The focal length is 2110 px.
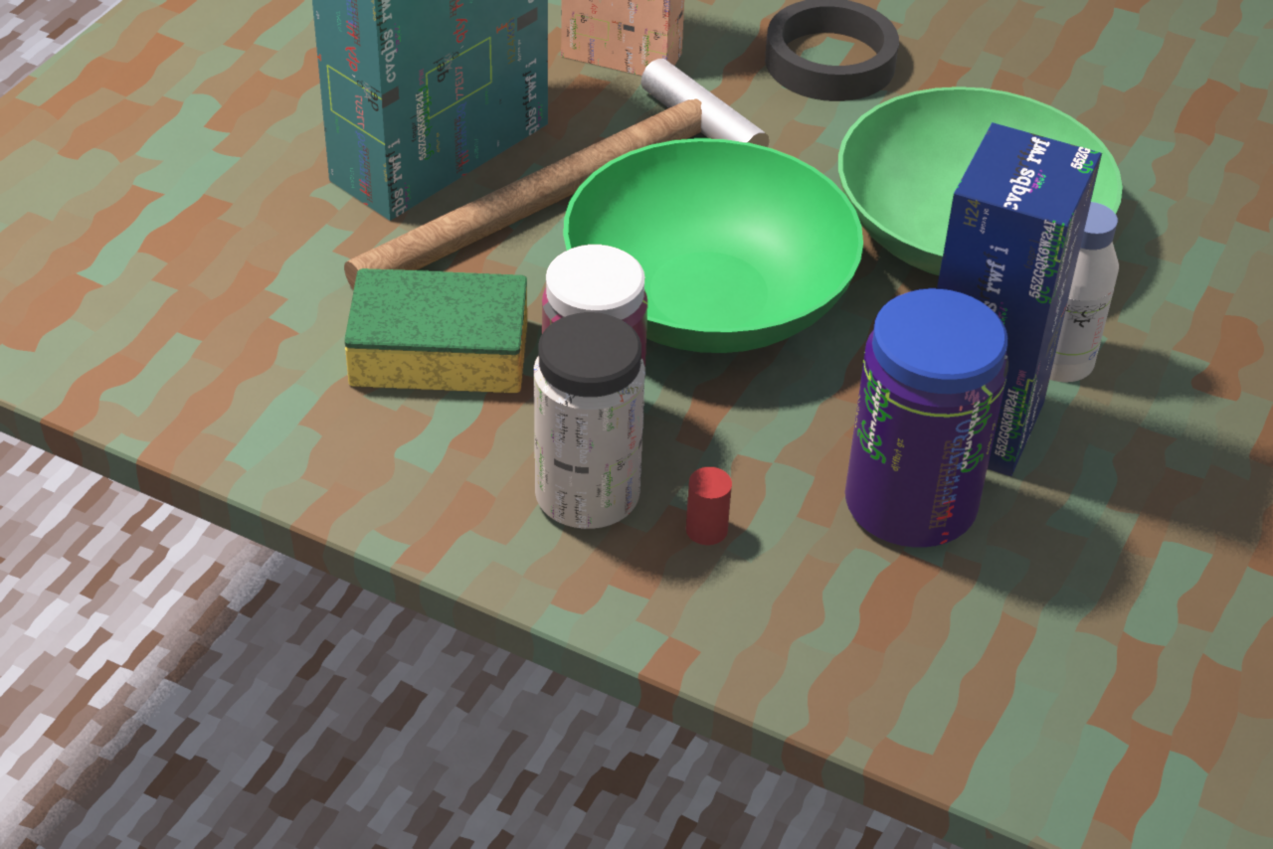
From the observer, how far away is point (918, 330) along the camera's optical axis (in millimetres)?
1159

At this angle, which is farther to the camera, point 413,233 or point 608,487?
point 413,233

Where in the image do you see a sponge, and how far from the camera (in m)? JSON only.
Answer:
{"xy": [437, 330], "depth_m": 1.298}

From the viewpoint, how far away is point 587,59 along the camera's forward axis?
5.129ft

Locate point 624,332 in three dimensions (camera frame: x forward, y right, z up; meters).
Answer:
(1.176, -0.007, 0.051)

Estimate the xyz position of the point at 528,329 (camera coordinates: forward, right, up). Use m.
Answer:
(1.359, -0.070, 0.061)

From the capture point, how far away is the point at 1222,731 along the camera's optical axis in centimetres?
114.7

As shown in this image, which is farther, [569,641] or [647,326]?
[647,326]

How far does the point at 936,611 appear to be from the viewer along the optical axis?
1.201 meters

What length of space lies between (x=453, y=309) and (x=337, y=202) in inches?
7.07

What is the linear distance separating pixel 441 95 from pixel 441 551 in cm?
34.4

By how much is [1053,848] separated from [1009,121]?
580 millimetres

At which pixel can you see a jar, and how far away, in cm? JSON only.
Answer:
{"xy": [588, 420], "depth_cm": 116.7}

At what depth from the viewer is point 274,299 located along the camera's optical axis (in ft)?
4.501

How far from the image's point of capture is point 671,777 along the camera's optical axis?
1.922m

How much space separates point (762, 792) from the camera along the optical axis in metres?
1.914

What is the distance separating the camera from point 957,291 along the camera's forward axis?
1.199 meters

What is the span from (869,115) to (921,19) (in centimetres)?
20.7
